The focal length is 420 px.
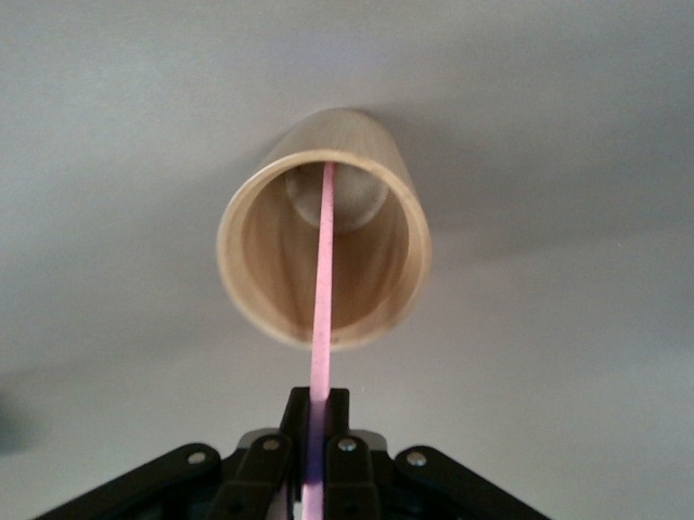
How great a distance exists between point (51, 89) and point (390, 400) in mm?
330

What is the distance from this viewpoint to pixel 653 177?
0.267 meters

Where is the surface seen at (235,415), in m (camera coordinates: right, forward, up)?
(-0.102, 0.373, -0.137)

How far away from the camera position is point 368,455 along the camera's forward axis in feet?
0.373

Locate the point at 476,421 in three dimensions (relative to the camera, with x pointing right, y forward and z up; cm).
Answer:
(11.2, 36.9, -14.2)

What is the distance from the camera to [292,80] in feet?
0.810

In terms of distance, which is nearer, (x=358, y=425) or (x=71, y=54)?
(x=71, y=54)

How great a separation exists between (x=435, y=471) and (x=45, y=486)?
1.629 ft

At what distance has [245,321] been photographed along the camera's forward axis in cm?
32.7

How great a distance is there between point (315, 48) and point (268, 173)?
13.2 centimetres

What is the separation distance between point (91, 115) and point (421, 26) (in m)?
0.206

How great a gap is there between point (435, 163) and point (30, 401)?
0.402 m

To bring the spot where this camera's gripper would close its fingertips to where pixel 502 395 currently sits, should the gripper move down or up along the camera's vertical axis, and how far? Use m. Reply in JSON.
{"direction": "down", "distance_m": 0.054}

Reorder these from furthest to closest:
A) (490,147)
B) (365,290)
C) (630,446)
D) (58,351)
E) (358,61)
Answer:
1. (630,446)
2. (58,351)
3. (490,147)
4. (358,61)
5. (365,290)

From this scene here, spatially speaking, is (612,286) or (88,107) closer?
(88,107)

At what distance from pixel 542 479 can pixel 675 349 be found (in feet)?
0.572

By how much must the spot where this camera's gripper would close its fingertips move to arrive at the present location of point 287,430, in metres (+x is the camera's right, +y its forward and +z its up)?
(-0.008, -0.036, 0.008)

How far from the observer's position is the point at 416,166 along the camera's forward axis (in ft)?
0.881

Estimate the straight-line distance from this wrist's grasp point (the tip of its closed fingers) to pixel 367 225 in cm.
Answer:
13.5

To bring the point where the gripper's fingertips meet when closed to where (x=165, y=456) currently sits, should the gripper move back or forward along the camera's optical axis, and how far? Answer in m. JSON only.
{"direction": "back", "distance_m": 0.053}

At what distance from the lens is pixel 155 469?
10.6cm

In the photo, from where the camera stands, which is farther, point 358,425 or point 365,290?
point 358,425

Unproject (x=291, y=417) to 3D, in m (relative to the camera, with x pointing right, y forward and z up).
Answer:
(-0.019, 0.135, -0.050)

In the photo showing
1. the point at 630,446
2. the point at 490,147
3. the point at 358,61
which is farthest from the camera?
the point at 630,446

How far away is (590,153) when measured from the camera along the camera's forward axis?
0.262 metres

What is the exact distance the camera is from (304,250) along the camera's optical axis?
0.237 metres

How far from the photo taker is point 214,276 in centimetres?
30.9
